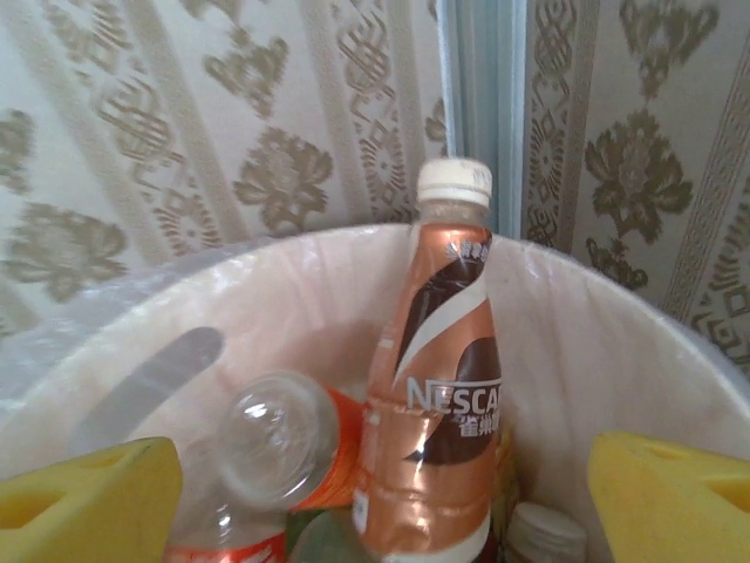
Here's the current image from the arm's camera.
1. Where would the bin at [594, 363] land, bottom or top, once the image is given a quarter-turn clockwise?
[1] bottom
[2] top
1
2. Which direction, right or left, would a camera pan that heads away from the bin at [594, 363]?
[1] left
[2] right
1
